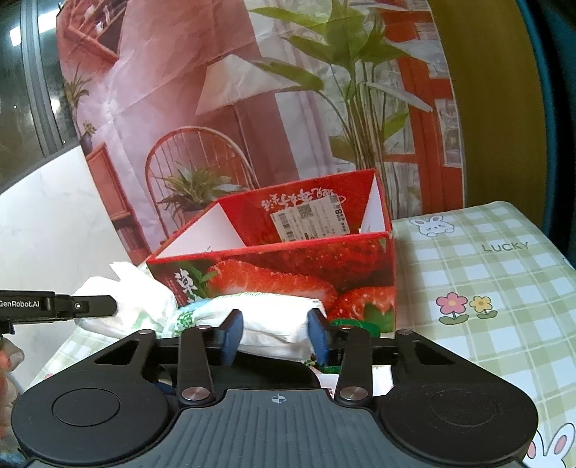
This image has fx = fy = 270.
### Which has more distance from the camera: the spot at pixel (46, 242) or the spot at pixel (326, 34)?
The spot at pixel (46, 242)

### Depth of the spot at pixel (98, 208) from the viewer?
Approximately 1037 millimeters

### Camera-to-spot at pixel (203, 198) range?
Approximately 762 millimeters

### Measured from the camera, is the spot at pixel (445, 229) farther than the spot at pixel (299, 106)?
No

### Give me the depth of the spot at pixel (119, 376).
Approximately 57 millimeters

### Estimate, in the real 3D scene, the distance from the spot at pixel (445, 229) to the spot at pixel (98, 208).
Approximately 1296 millimeters

